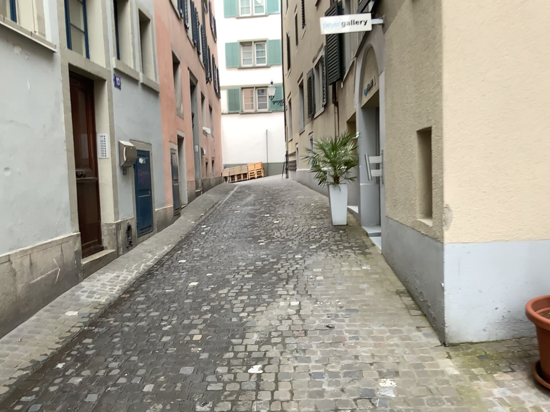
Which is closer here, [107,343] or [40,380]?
[40,380]

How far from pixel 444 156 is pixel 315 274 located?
2307 millimetres

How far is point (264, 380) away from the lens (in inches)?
111

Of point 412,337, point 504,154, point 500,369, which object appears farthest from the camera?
point 412,337

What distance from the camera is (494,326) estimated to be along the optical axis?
125 inches

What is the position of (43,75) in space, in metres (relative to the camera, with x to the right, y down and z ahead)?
(-2.09, -1.21, 4.19)

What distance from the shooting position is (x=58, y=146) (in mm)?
4461

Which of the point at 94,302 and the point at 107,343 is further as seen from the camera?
the point at 94,302

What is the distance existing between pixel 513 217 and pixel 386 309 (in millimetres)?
1296

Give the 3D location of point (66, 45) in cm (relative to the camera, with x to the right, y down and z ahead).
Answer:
(-214, -169, 478)

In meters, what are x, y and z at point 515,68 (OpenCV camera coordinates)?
(1.64, -0.92, 3.05)

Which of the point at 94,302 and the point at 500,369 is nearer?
the point at 500,369

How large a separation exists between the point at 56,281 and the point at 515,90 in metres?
4.18

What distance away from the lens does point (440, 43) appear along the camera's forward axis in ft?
9.96

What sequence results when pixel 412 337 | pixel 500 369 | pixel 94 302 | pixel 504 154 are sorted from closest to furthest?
pixel 500 369 → pixel 504 154 → pixel 412 337 → pixel 94 302

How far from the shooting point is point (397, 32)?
4.30 metres

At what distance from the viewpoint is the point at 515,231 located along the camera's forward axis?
3152 mm

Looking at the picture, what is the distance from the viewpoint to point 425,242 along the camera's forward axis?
3.50 m

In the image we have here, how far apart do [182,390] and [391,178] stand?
10.1 feet

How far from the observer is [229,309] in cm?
407

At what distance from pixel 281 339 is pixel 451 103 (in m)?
2.05

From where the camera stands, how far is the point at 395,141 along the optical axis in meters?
4.55

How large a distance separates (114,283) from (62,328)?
1207 mm
